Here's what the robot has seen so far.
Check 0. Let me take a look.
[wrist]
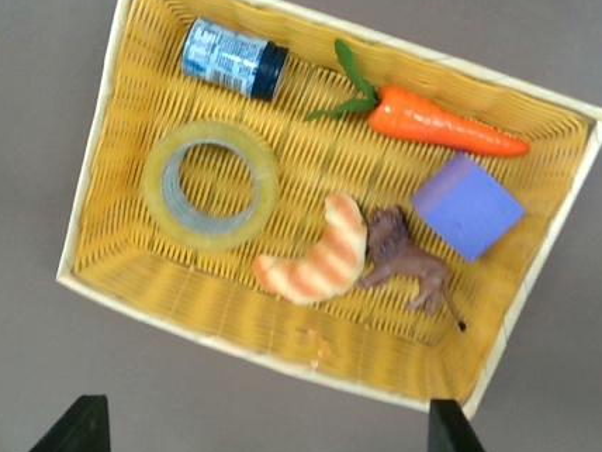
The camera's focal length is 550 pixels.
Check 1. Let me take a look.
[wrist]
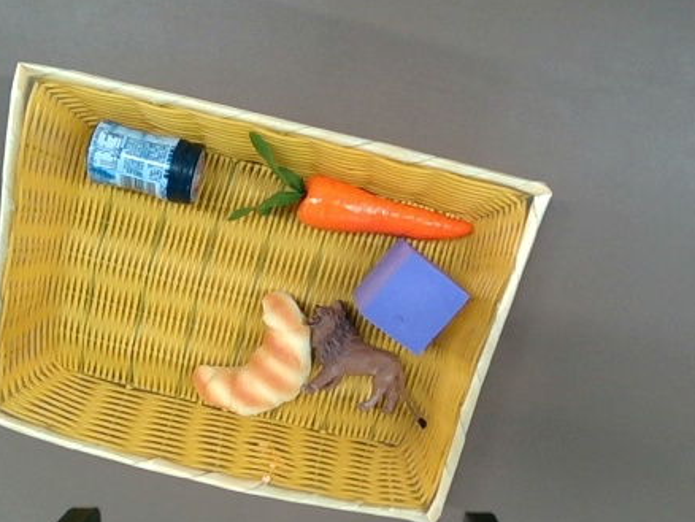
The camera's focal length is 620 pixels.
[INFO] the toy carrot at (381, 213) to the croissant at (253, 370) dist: 0.17 meters
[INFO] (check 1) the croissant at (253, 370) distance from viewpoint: 0.51 meters
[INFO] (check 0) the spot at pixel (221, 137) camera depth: 0.44 meters
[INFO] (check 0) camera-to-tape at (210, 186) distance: 0.51 meters
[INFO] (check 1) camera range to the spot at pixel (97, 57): 0.49 meters
